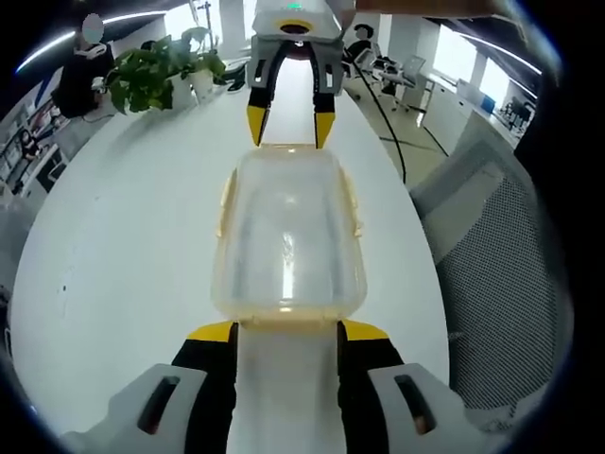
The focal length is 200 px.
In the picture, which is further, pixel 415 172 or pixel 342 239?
pixel 415 172

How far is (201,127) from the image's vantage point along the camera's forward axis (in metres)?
0.386

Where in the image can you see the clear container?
[286, 235]

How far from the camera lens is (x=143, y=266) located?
0.653 feet

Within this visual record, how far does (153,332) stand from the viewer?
156 millimetres

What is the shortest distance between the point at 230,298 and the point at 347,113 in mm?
481

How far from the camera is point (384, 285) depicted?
199 millimetres

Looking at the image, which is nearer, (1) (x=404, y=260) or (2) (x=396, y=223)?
(1) (x=404, y=260)

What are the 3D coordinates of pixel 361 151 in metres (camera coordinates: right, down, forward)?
(0.123, -0.143, 0.337)

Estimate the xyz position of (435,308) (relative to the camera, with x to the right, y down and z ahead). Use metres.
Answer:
(0.165, 0.094, 0.179)

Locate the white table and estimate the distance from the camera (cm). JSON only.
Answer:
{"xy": [123, 246], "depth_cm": 21.2}

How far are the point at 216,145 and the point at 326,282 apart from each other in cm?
31.7

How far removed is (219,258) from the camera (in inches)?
7.96

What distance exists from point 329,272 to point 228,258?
105mm

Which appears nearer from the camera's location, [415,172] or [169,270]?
[169,270]

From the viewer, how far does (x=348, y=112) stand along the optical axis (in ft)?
1.448

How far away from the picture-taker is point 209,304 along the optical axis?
18.2cm

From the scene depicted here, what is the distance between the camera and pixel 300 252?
0.208 meters

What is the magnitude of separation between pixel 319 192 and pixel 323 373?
20.6cm
